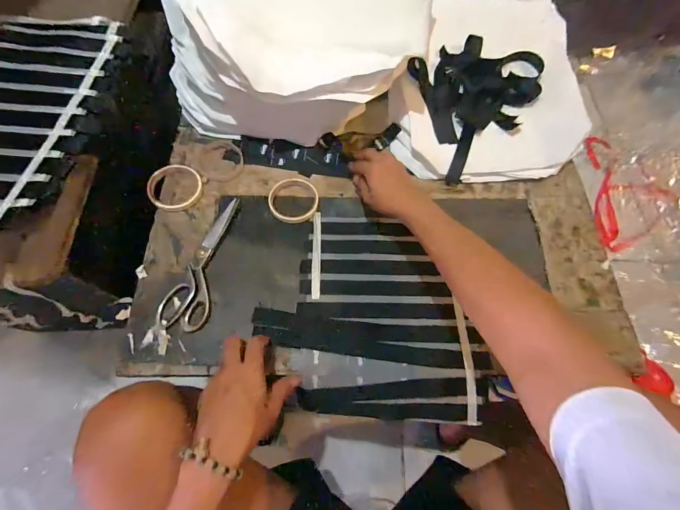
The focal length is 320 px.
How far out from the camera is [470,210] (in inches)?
23.37

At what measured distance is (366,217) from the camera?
538mm

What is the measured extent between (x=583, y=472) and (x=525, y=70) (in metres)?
0.69

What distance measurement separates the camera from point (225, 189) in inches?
22.92

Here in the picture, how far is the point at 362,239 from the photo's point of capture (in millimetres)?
537

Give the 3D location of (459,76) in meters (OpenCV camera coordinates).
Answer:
(0.241, -0.359, 0.652)

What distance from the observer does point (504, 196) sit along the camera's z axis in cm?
59.5

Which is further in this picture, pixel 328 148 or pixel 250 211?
pixel 328 148

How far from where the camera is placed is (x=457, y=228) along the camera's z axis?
16.02 inches

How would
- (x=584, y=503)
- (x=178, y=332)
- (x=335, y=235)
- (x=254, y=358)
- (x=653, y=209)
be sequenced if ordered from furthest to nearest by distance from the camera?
(x=653, y=209) > (x=335, y=235) > (x=178, y=332) > (x=254, y=358) > (x=584, y=503)

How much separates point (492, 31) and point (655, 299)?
82.4 centimetres

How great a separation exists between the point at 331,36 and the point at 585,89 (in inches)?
47.52

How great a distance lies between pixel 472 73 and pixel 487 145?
15.9 cm

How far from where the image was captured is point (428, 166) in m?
0.60

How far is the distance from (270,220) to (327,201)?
0.336ft

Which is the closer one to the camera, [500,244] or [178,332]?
[178,332]

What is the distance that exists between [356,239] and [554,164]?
0.39 meters

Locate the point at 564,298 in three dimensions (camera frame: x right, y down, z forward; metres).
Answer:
(0.353, 0.069, 0.509)

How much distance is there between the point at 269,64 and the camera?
1.671 ft

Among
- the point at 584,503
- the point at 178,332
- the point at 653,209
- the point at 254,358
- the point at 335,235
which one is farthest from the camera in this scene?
the point at 653,209

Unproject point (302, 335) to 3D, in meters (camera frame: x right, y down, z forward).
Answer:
(-0.055, 0.118, 0.472)

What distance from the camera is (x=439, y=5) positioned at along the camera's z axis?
2.345 feet
